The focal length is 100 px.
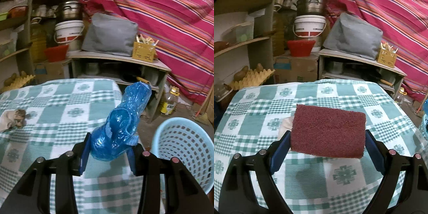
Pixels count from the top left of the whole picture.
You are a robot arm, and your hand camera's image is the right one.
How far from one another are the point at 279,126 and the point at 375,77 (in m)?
0.825

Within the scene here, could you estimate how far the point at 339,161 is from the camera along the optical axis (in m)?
0.194

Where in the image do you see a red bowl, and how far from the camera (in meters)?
(301, 48), 0.649 meters

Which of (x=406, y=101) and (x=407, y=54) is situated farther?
(x=406, y=101)

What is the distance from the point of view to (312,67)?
2.108ft

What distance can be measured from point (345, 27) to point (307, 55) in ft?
1.291

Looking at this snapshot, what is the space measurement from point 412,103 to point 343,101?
172.9 cm

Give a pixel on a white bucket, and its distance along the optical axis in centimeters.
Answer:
[309, 24], 67.0 centimeters

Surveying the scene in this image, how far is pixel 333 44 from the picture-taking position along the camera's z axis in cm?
81.0

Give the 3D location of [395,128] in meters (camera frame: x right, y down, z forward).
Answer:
(0.241, 0.072, 0.260)

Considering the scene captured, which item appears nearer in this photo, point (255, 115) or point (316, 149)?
point (316, 149)

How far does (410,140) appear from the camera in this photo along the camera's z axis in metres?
0.215

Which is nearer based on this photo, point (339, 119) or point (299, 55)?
point (339, 119)

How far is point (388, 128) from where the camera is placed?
0.865ft

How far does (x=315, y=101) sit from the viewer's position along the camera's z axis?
13.48 inches

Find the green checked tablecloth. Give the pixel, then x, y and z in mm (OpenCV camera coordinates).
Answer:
(310, 177), at (-22, 138, 164)

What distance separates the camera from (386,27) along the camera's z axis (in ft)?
2.107

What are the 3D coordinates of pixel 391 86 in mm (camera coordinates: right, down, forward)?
(528, -155, 623)

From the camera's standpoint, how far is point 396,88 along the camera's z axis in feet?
2.428

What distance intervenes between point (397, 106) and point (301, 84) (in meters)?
0.417
